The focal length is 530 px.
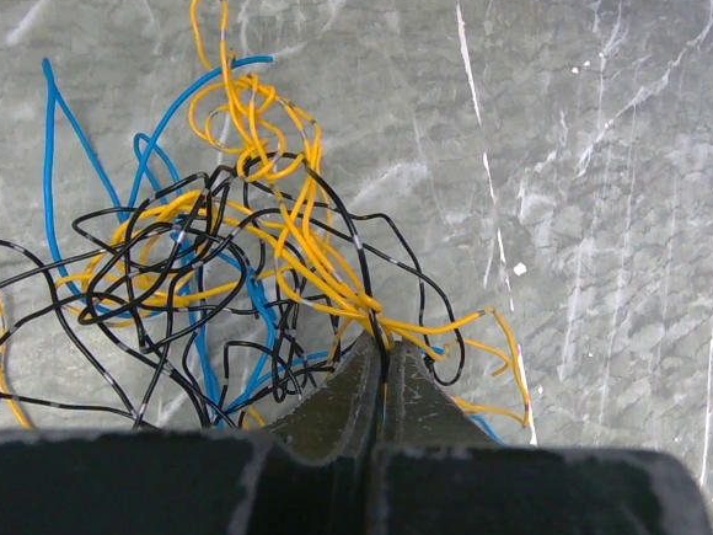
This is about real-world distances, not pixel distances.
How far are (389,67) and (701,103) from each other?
212 millimetres

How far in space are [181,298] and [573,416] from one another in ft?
0.636

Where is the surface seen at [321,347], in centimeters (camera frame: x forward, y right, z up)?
(22.7, -1.4, -3.4)

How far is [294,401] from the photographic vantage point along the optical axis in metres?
0.223

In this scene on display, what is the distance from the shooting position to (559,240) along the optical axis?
270 millimetres

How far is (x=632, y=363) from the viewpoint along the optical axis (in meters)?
0.273

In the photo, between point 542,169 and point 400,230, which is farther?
point 542,169

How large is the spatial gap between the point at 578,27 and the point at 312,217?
0.639 feet

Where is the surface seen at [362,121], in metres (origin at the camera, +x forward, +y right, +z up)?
(0.246, 0.003, 0.067)

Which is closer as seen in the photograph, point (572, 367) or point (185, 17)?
point (185, 17)

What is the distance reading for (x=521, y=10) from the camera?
0.926ft

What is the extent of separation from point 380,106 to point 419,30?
48 mm

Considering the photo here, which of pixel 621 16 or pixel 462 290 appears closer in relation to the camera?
pixel 462 290

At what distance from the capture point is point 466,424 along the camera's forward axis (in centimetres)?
8.2

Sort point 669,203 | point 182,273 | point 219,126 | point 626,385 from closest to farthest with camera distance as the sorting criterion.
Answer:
point 182,273 < point 219,126 < point 626,385 < point 669,203

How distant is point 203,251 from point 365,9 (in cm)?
14.5

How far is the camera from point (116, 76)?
0.219 m

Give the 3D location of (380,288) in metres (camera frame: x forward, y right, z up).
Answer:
(0.238, 0.011, -0.010)

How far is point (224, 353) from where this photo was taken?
215 millimetres

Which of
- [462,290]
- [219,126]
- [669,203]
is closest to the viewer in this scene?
[219,126]

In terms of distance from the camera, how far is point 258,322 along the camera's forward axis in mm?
222

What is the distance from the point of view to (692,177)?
305mm

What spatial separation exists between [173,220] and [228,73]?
0.064m
